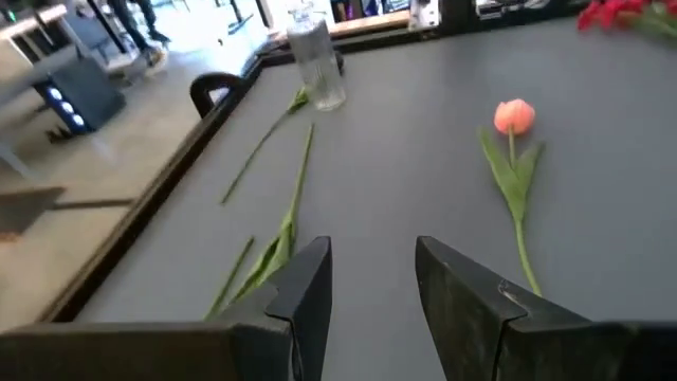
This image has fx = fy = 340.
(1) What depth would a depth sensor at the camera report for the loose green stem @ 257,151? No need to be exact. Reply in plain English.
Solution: Looking through the camera, the loose green stem @ 257,151 is about 18 inches away.
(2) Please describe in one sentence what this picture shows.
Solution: A dark two-fingered gripper is positioned over a grey tabletop on which lie green stems and flowers, with a clear glass vessel near the far edge.
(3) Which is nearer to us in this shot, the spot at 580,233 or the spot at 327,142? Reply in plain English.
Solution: Checking the spot at 580,233 against the spot at 327,142, the one with less depth is the spot at 580,233.
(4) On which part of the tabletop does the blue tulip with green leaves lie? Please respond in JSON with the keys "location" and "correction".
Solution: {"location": "right side of the tabletop", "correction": "The tulip is pinkish-orange, not blue."}
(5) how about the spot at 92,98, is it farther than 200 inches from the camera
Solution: No
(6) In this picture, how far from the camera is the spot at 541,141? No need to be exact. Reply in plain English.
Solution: In this image, the depth of the spot at 541,141 is roughly 13 inches.
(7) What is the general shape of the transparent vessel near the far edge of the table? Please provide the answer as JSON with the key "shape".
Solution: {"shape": "roughly cylindrical"}
